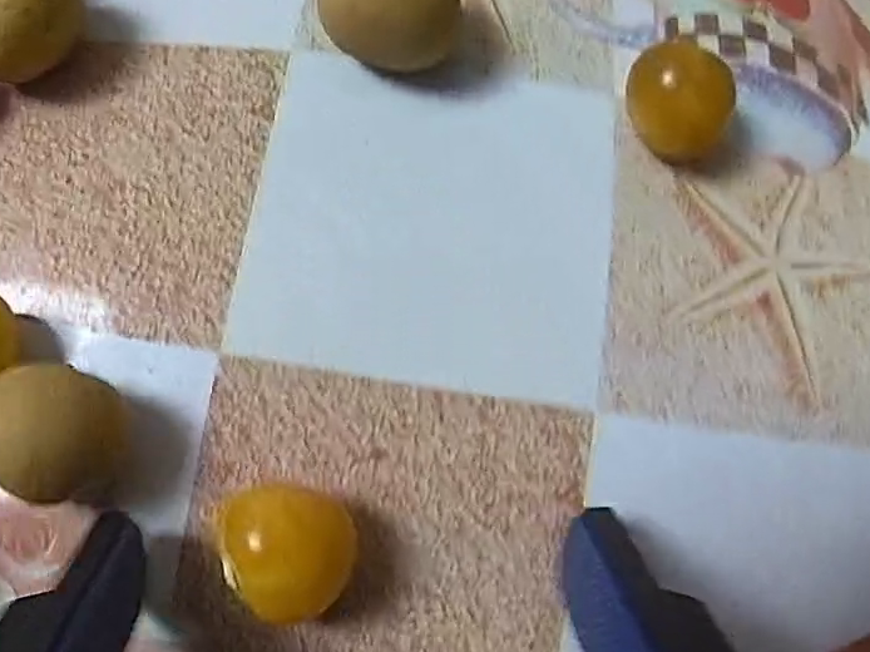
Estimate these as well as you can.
Q: Would the yellow tomato seen at (285,551) be on the right or left hand side of a person looking over the camera's shoulder?
A: left
Q: Which edge of the photo, right or left, is the yellow tomato seen at (285,551) farther from?
A: right
